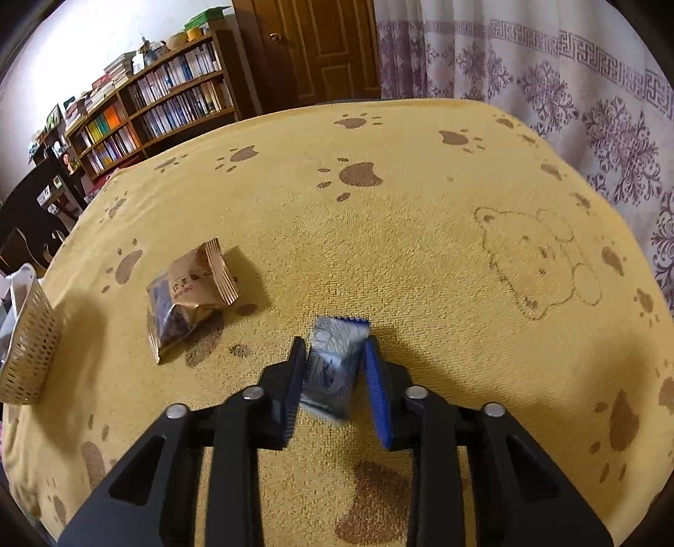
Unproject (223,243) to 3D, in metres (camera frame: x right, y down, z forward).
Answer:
(-0.090, -0.027, 0.192)

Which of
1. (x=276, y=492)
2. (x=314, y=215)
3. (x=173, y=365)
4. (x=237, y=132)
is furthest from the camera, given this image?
(x=237, y=132)

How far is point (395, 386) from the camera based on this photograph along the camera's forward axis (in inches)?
3.25

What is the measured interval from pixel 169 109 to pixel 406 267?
1862mm

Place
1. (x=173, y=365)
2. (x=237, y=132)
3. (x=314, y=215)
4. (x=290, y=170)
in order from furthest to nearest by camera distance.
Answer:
1. (x=237, y=132)
2. (x=290, y=170)
3. (x=314, y=215)
4. (x=173, y=365)

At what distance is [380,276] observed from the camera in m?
0.153

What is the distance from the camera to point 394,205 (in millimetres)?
189

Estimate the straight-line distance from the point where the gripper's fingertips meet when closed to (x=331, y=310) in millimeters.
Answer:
24

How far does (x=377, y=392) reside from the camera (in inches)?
3.24

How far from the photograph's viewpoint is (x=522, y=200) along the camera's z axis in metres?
0.177

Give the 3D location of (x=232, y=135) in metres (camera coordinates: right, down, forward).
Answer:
(-0.162, -0.223, 0.341)

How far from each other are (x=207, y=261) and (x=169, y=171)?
0.876ft

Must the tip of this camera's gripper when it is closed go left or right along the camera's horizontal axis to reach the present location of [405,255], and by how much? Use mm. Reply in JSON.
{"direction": "right", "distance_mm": 43}

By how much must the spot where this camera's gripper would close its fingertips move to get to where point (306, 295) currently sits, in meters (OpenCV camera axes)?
(-0.018, -0.026, 0.024)

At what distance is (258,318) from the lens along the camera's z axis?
0.148m

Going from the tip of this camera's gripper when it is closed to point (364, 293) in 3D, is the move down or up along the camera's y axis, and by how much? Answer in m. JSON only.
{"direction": "up", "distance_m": 0.027}

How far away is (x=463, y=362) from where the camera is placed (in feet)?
0.379

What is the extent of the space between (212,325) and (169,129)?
1.858m

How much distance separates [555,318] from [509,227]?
79 mm

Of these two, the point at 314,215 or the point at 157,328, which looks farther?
the point at 314,215

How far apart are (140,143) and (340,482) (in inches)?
82.43

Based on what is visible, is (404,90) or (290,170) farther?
(404,90)

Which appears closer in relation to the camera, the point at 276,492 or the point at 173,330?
the point at 276,492

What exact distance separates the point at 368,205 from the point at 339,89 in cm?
156.0

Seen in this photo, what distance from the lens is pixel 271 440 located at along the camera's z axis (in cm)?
6.4

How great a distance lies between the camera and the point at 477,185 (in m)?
0.193

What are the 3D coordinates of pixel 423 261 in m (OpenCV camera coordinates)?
(0.055, -0.010, 0.155)
